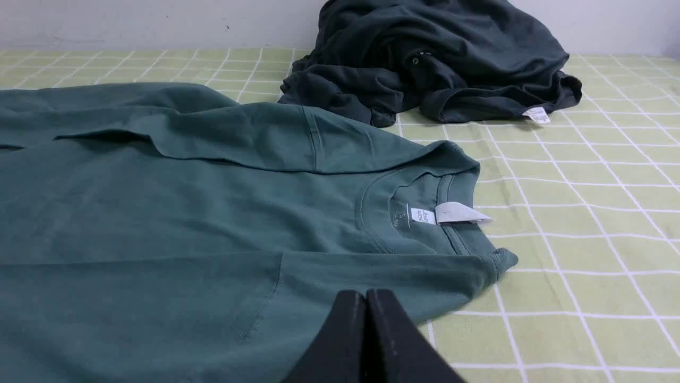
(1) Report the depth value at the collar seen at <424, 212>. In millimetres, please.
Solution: around 409 millimetres
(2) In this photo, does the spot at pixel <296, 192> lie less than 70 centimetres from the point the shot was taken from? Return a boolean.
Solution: true
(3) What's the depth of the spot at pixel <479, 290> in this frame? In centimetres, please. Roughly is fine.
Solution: around 34 centimetres
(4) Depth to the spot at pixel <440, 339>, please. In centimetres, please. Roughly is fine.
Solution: around 30 centimetres
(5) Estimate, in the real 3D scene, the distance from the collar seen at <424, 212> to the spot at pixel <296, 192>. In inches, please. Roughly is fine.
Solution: around 4 inches
